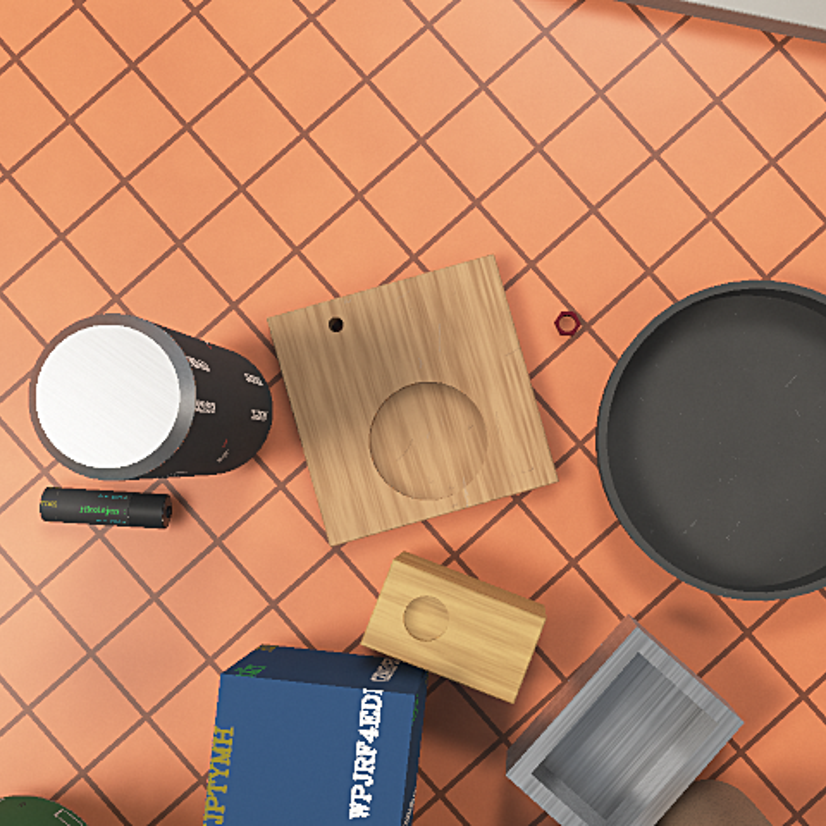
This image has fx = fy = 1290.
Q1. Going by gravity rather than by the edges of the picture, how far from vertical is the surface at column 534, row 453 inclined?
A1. about 90°

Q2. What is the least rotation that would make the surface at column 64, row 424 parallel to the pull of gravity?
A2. about 90°

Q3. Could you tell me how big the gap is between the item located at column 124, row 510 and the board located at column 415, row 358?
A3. about 0.06m

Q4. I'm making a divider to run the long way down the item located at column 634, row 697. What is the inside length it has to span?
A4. about 0.06m

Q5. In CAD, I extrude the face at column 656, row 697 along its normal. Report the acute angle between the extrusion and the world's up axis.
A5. about 0°

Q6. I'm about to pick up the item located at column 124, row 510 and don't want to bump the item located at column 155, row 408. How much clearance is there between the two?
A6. about 0.01m

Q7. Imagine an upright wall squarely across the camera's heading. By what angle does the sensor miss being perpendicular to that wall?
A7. about 5°

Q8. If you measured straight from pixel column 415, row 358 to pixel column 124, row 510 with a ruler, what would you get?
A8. about 0.13m

